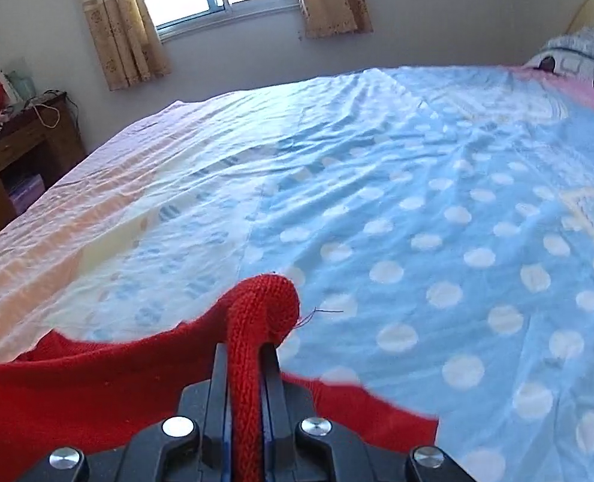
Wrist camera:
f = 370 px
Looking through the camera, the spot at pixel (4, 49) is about 168 cm away.
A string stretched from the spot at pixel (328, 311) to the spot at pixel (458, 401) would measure 13 cm.
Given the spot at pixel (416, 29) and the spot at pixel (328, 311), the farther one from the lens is the spot at pixel (416, 29).
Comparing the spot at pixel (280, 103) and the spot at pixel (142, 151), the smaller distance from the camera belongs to the spot at pixel (142, 151).
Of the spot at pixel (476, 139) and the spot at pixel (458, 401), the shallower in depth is the spot at pixel (458, 401).
